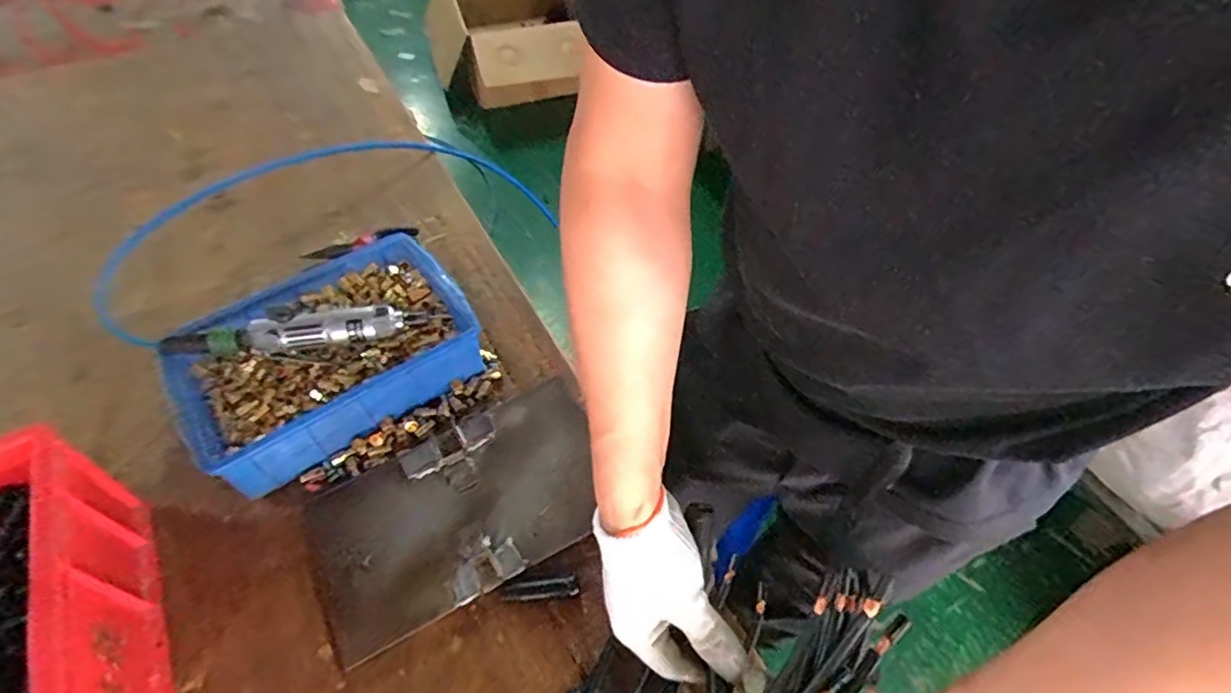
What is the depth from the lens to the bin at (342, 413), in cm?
67.2
